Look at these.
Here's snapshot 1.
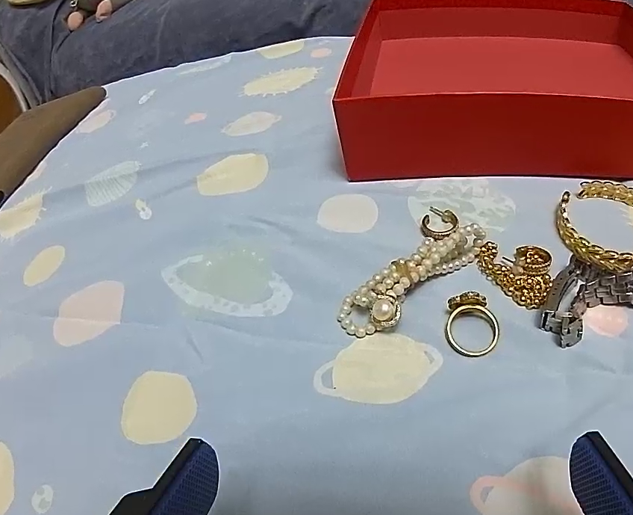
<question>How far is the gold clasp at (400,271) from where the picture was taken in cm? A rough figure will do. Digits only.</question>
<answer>18</answer>
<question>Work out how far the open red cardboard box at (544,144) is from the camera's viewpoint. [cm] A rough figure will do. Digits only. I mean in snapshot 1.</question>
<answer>21</answer>
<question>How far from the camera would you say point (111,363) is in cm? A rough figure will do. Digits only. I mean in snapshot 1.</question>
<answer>19</answer>
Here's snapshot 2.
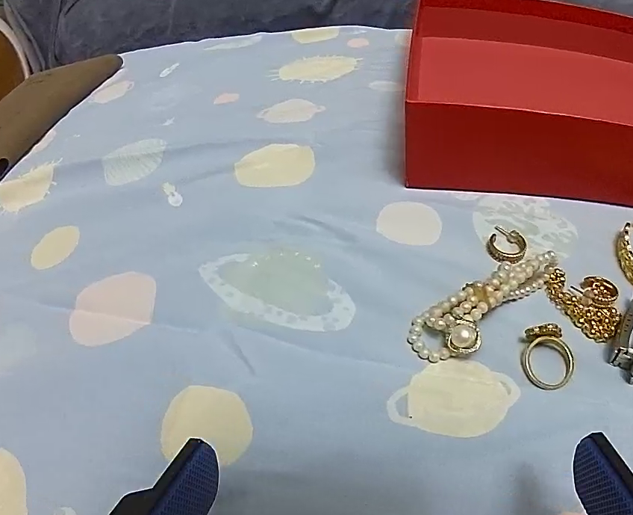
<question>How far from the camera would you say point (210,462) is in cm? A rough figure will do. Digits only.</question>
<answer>11</answer>
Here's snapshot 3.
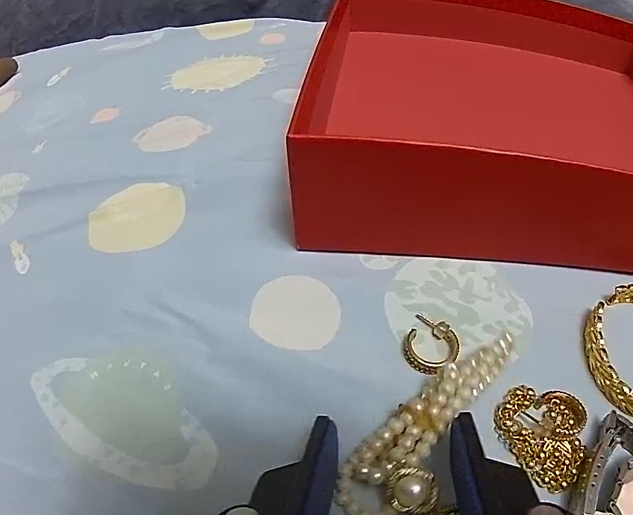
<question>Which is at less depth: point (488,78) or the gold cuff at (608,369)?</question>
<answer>gold cuff at (608,369)</answer>
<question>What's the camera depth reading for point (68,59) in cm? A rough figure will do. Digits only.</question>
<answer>34</answer>
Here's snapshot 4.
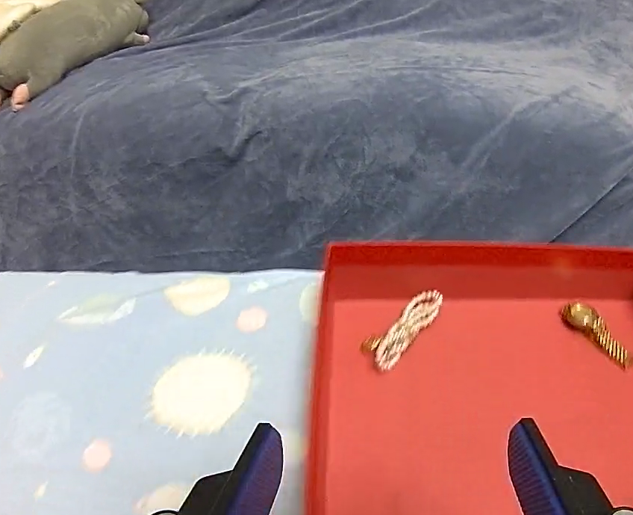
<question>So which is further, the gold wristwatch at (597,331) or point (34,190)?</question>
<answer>point (34,190)</answer>
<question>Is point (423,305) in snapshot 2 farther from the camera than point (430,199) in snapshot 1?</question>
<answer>No.</answer>
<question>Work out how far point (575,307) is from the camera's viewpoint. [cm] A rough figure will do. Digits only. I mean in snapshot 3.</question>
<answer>15</answer>
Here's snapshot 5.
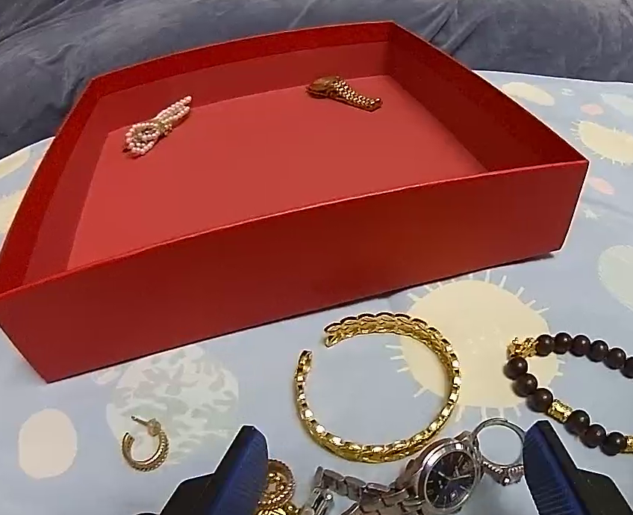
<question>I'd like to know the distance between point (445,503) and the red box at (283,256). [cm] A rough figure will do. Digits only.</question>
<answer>10</answer>
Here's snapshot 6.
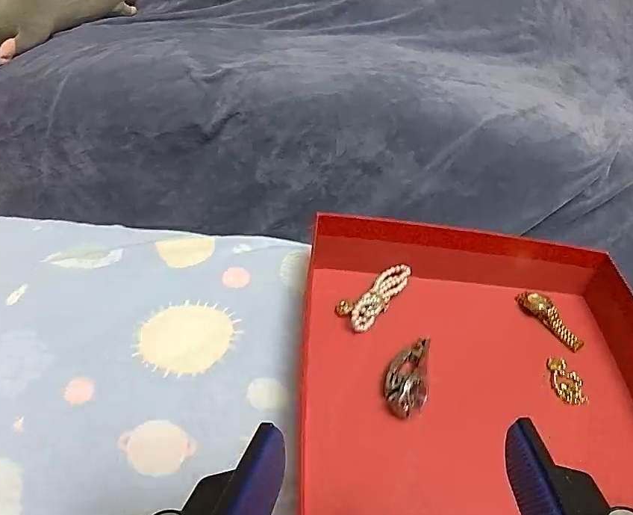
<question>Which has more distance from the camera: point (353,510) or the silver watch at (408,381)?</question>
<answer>silver watch at (408,381)</answer>
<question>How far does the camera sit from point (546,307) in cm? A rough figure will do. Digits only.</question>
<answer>32</answer>
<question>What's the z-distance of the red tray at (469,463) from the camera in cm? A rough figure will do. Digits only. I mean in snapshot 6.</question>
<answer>23</answer>
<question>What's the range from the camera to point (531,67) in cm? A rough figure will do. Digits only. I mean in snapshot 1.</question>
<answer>32</answer>
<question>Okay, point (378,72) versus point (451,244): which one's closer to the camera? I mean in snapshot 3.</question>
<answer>point (451,244)</answer>
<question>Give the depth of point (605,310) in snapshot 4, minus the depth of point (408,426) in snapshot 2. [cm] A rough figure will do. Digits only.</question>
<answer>15</answer>
